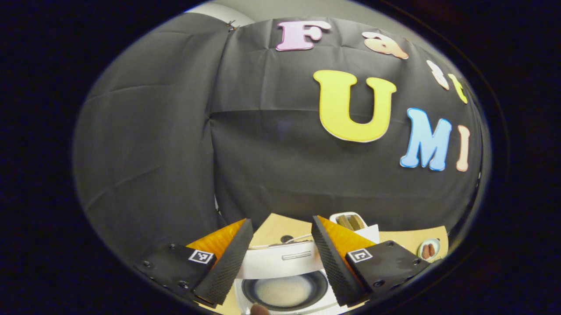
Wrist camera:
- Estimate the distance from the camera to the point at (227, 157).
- The depth is 613 mm.
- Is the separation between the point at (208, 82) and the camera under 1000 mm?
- yes
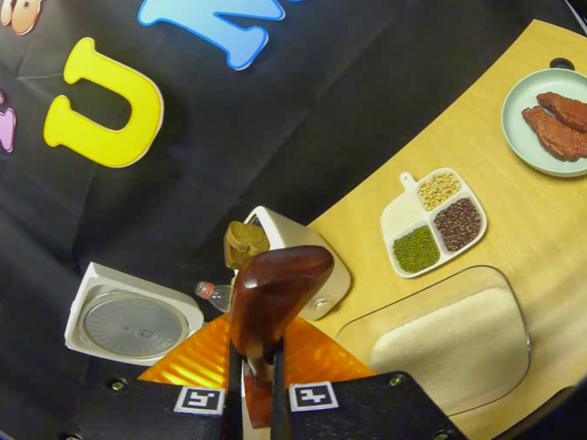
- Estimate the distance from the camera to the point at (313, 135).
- The depth is 595 mm.
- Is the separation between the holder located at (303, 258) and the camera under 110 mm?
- yes
